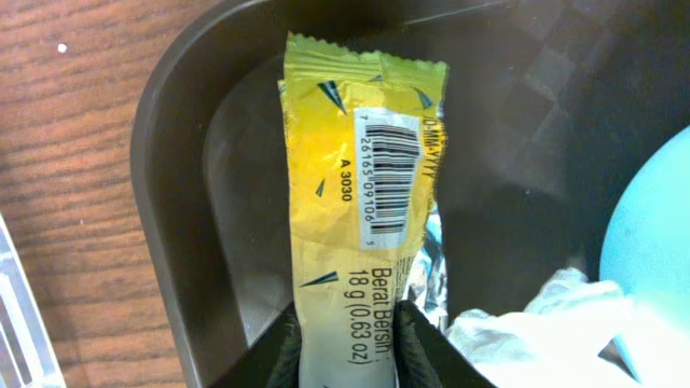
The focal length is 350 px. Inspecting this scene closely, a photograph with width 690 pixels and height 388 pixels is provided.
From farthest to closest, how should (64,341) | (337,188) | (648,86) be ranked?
(64,341) → (648,86) → (337,188)

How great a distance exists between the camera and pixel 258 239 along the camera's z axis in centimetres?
11.5

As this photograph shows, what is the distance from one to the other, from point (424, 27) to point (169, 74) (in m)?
0.08

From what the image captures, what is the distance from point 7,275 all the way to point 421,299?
5.54 inches

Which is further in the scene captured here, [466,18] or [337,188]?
[466,18]

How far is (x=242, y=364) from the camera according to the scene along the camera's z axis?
6.1 centimetres

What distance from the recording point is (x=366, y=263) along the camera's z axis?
0.08 meters

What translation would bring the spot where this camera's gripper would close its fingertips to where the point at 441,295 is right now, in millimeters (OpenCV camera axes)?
(31, -2, 15)

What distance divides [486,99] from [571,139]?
29 millimetres

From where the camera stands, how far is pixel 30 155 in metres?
0.12

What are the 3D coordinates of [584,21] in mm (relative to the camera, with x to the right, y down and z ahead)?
(70, -51, 102)

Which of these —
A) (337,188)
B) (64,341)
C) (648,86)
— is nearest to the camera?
(337,188)

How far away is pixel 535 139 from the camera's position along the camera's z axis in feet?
0.35

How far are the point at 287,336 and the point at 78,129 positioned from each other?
0.342 ft

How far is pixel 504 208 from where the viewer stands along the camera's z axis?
109mm

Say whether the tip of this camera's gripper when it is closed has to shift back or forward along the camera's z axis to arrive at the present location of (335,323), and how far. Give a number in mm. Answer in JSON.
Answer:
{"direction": "back", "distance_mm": 18}

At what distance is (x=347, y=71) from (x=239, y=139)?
49 mm

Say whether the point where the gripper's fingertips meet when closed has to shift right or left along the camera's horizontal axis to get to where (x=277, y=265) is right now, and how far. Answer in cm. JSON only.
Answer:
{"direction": "left", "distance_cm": 2.2}

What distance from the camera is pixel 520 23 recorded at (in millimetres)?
104

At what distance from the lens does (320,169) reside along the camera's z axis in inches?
2.99

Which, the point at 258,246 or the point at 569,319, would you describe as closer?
the point at 569,319

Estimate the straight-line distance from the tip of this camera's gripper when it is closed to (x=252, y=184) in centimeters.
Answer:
5.1

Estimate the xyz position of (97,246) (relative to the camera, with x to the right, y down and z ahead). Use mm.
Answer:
(-87, 18, 120)

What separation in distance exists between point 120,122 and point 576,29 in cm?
14.6

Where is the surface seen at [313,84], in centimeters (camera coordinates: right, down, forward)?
(-0.8, -2.4, 7.7)

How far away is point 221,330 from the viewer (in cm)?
11.7
